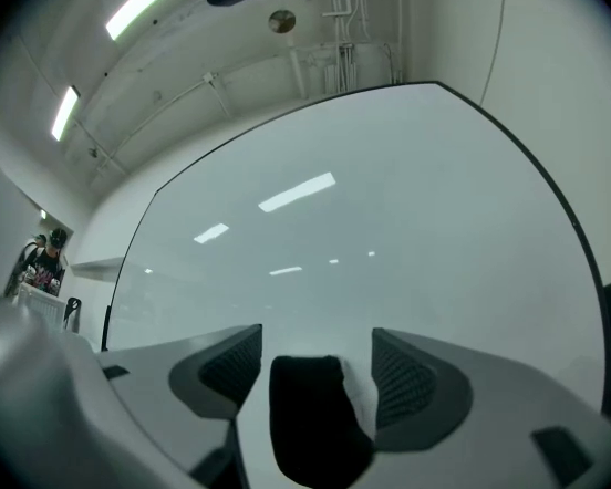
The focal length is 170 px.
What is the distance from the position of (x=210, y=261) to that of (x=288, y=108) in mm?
1627

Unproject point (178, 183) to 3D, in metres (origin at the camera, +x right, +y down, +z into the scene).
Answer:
(-0.469, -0.224, 0.517)

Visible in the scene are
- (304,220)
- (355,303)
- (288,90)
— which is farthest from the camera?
(288,90)

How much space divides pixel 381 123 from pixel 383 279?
0.916ft

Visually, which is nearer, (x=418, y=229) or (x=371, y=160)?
(x=418, y=229)

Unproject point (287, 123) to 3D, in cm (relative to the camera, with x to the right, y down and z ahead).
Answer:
(-5.0, -30.9, 37.1)

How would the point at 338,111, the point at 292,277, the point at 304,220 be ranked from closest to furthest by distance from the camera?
the point at 292,277 < the point at 304,220 < the point at 338,111

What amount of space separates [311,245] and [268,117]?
1.589 metres

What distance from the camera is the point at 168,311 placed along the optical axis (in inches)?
9.14

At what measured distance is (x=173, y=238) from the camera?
0.333m

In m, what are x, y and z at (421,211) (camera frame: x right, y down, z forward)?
(0.122, -0.035, 0.152)

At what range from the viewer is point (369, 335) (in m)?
0.124

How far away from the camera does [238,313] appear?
0.593 feet

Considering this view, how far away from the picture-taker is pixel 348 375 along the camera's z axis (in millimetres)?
115

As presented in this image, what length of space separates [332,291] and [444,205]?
0.151 metres

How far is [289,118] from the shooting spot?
0.381m

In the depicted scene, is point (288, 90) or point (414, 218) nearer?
point (414, 218)

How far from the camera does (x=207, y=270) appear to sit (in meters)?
0.233

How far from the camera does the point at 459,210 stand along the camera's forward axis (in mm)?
134

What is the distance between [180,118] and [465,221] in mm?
2522

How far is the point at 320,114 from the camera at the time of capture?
335 millimetres

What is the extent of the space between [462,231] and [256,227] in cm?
24.8

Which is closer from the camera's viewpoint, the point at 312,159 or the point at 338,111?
the point at 312,159
